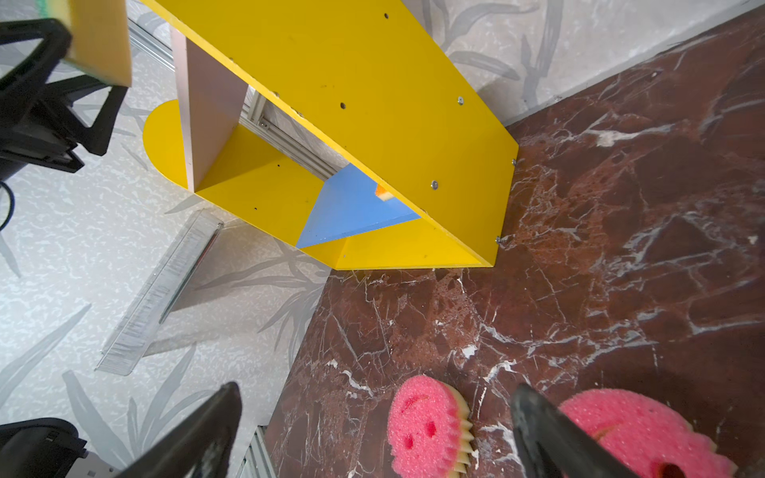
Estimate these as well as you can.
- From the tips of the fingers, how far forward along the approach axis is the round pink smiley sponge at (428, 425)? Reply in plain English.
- Measured along the approach axis, the fingertips are short of the round pink smiley sponge at (428, 425) by 12.1 cm.
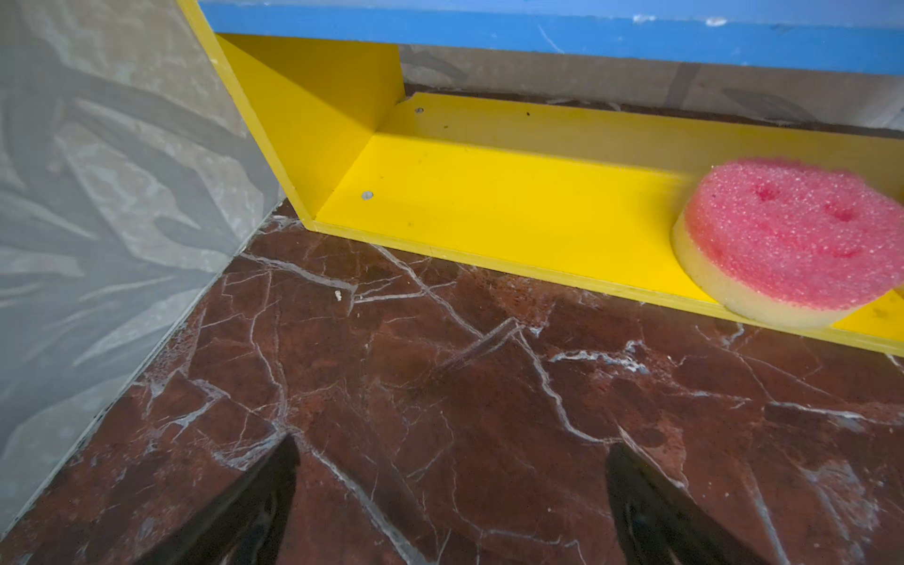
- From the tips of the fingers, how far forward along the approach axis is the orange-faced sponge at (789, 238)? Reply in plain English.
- Measured along the approach axis, the fingertips are short of the orange-faced sponge at (789, 238) by 9.7 cm.
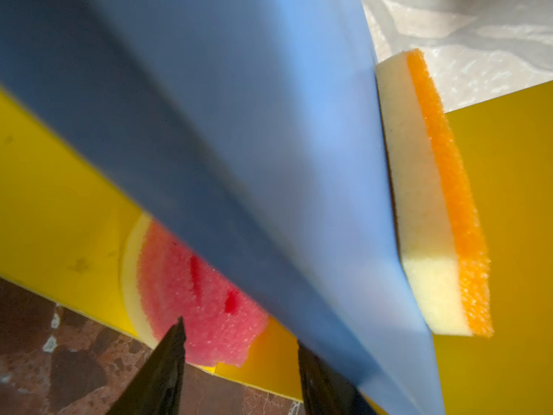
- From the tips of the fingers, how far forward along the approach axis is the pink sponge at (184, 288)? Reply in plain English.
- Measured along the approach axis, the fingertips are short of the pink sponge at (184, 288) by 3.2 cm.
